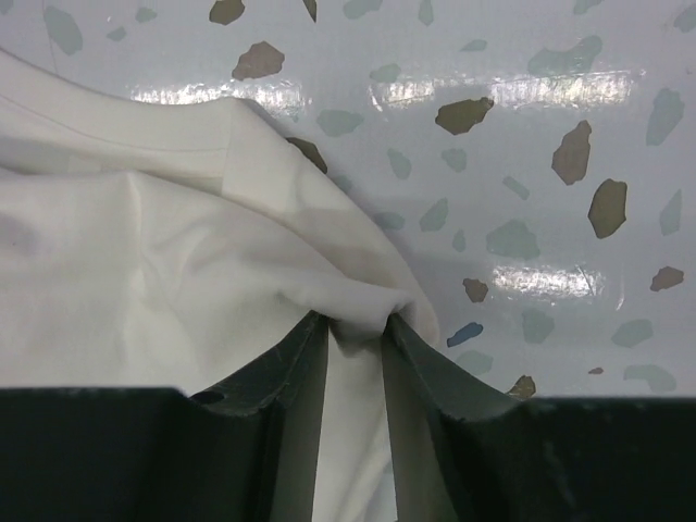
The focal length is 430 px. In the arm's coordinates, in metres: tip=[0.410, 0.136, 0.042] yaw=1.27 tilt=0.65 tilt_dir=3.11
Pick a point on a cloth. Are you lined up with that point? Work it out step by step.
Cloth: pixel (172, 236)
Spot straight below the gripper: (352, 319)
Offset right in the image ~ -0.072 m
Offset up in the image ~ 0.026 m
Image right, in the arm's axes = (cos(yaw), sin(yaw)) = (cos(1.27), sin(1.27)) = (0.296, 0.955)
Image up, in the arm's axes = (-sin(yaw), cos(yaw)) = (-0.955, 0.296)
Move = offset right * image right + offset up * image up = -0.072 * (0.296, 0.955) + 0.026 * (-0.955, 0.296) = (-0.046, -0.061) m
New position = tip + move = (0.410, 0.136) + (-0.046, -0.061) = (0.364, 0.075) m
Distance to move = sqrt((-0.046)**2 + (-0.061)**2) = 0.076 m
Lined up (within 0.02 m)? 0.076 >= 0.02, so no
